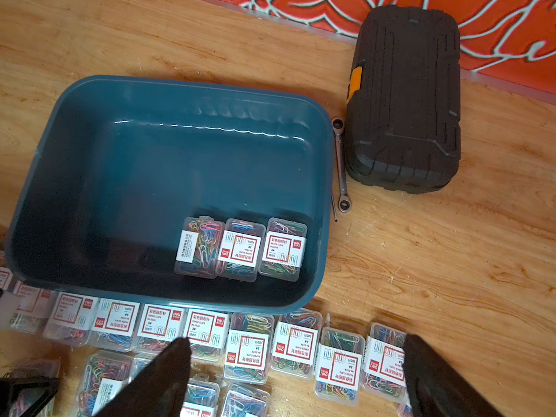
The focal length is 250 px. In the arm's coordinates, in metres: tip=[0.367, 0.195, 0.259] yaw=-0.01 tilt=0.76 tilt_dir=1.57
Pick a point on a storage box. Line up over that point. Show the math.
Storage box: at (194, 88)
Spot straight below the gripper: (299, 309)
Gap right in the picture ≈ -0.141 m
Gap up in the picture ≈ 0.255 m
Picture right, in the arm's axes = (cos(yaw), sin(yaw)) = (cos(-0.01), sin(-0.01)) = (1.000, -0.010)
Picture up, in the arm's axes = (-sin(yaw), cos(yaw)) = (0.010, 1.000)
Move = gap right × picture right + gap up × picture up = -0.141 × (1.000, -0.010) + 0.255 × (0.010, 1.000) = (-0.138, 0.256) m
Goal = tip + move = (0.367, 0.195) + (-0.138, 0.256) = (0.229, 0.451) m
Distance to move = √((-0.138)² + 0.256²) = 0.291 m
Lined up already (within 0.02 m)? 0.291 ≥ 0.02, so no
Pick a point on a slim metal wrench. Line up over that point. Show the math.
Slim metal wrench: at (341, 164)
Spot straight below the gripper: (299, 309)
Gap right in the picture ≈ 0.060 m
Gap up in the picture ≈ 0.188 m
Picture right, in the arm's axes = (cos(yaw), sin(yaw)) = (cos(-0.01), sin(-0.01)) = (1.000, -0.010)
Picture up, in the arm's axes = (-sin(yaw), cos(yaw)) = (0.010, 1.000)
Move = gap right × picture right + gap up × picture up = 0.060 × (1.000, -0.010) + 0.188 × (0.010, 1.000) = (0.062, 0.187) m
Goal = tip + move = (0.367, 0.195) + (0.062, 0.187) = (0.429, 0.382) m
Distance to move = √(0.062² + 0.187²) = 0.197 m
Lined up already (within 0.02 m)? 0.197 ≥ 0.02, so no
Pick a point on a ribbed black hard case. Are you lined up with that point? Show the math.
Ribbed black hard case: at (405, 103)
Spot straight below the gripper: (299, 309)
Gap right in the picture ≈ 0.135 m
Gap up in the picture ≈ 0.239 m
Picture right, in the arm's axes = (cos(yaw), sin(yaw)) = (cos(-0.01), sin(-0.01)) = (1.000, -0.010)
Picture up, in the arm's axes = (-sin(yaw), cos(yaw)) = (0.010, 1.000)
Move = gap right × picture right + gap up × picture up = 0.135 × (1.000, -0.010) + 0.239 × (0.010, 1.000) = (0.137, 0.238) m
Goal = tip + move = (0.367, 0.195) + (0.137, 0.238) = (0.504, 0.433) m
Distance to move = √(0.137² + 0.238²) = 0.275 m
Lined up (within 0.02 m)? 0.275 ≥ 0.02, so no
